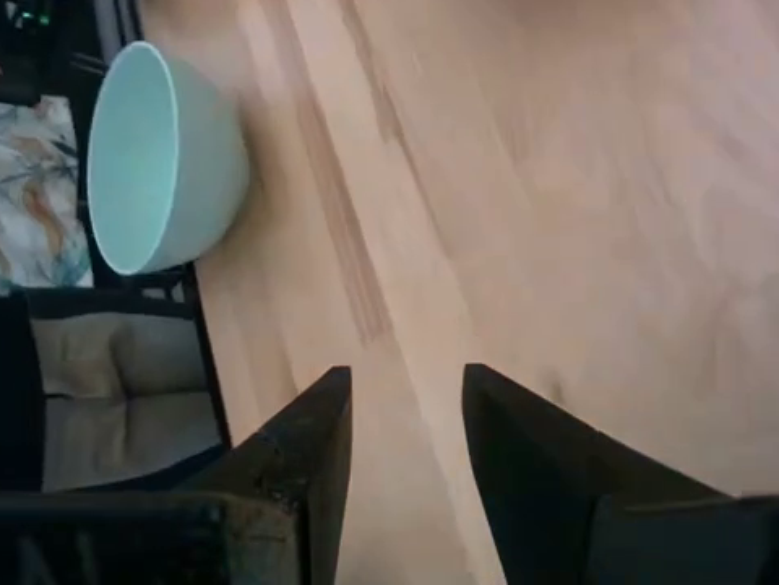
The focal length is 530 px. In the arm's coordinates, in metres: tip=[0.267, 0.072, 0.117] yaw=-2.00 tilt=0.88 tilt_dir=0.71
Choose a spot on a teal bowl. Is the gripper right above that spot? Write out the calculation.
Teal bowl: at (148, 104)
Spot straight below the gripper: (637, 339)
Gap right in the image ≈ -0.299 m
Gap up in the image ≈ 0.145 m
Image right, in the arm's axes = (cos(yaw), sin(yaw)) = (cos(-2.00), sin(-2.00)) = (-0.416, -0.909)
Image up, in the arm's axes = (-sin(yaw), cos(yaw)) = (0.909, -0.416)
Move = gap right × image right + gap up × image up = -0.299 × (-0.416, -0.909) + 0.145 × (0.909, -0.416) = (0.256, 0.211) m
Target = tip + move = (0.267, 0.072) + (0.256, 0.211) = (0.523, 0.283) m
Distance to move = √(0.256² + 0.211²) = 0.332 m
Lined up (within 0.02 m)? 0.332 ≥ 0.02, so no
